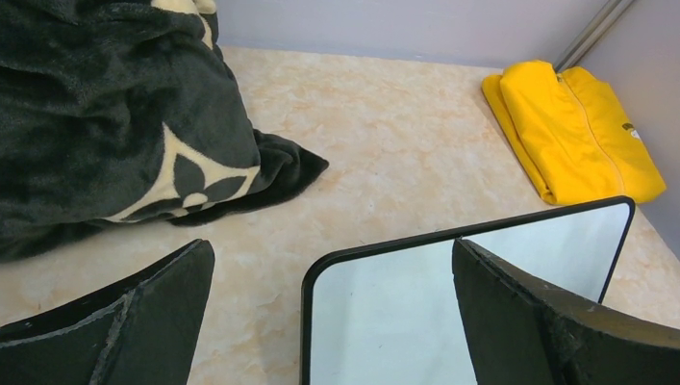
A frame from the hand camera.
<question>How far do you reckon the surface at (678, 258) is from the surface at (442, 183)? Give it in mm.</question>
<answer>Approx. 462 millimeters.</answer>
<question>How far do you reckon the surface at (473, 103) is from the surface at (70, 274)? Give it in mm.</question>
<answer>Approx. 637 millimeters.</answer>
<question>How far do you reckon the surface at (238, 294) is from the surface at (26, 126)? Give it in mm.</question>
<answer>Approx. 223 millimeters.</answer>
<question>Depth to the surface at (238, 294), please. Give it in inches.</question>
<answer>Approx. 15.7 inches.</answer>
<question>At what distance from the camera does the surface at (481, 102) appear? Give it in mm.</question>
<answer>Approx. 732 millimeters.</answer>
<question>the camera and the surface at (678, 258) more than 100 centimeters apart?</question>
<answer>No.</answer>
